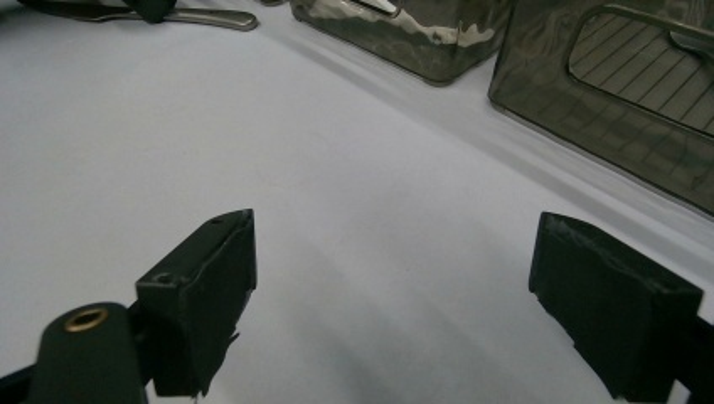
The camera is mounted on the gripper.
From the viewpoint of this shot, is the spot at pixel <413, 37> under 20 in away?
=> yes
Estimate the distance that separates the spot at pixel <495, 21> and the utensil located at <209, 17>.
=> 8 in
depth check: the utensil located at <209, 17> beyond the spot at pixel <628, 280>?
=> yes
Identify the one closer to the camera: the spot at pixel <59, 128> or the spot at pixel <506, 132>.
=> the spot at pixel <506, 132>
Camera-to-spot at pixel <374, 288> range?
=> 5 in
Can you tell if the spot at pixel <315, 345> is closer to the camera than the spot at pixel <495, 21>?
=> yes
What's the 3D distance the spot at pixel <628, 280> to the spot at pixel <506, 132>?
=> 5 in
